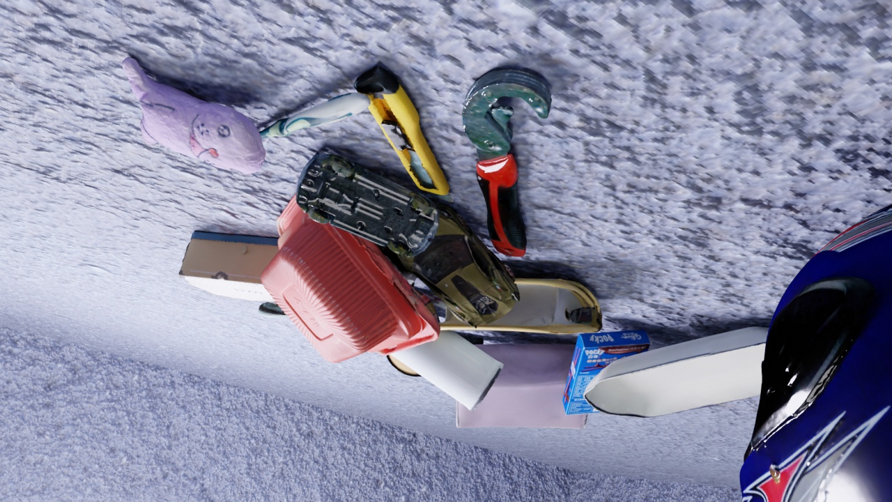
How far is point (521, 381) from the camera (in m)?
0.893
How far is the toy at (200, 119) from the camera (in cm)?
46.7
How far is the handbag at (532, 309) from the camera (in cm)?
73.2
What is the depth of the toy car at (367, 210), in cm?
52.9
